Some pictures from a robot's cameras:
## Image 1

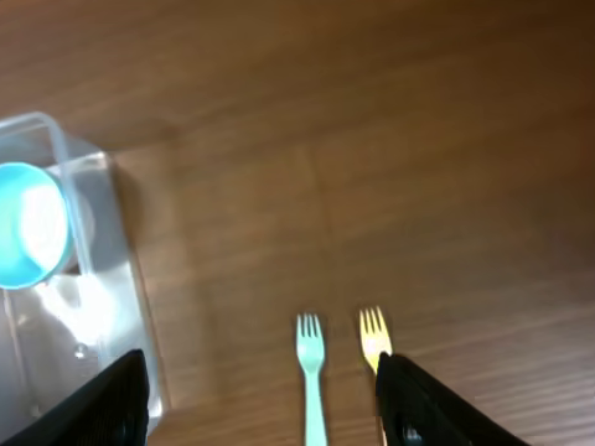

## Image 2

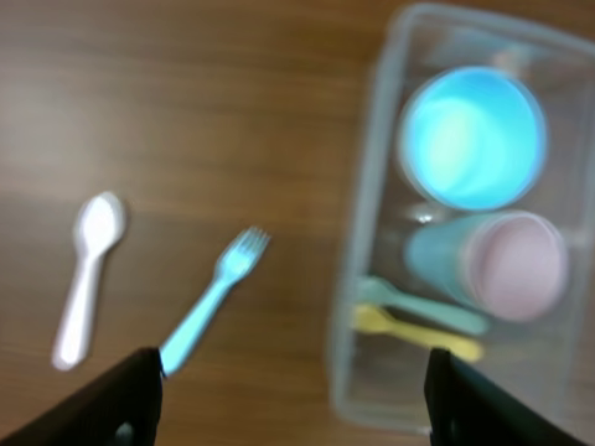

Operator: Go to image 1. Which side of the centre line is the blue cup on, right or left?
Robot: Left
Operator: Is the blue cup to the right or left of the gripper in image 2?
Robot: Right
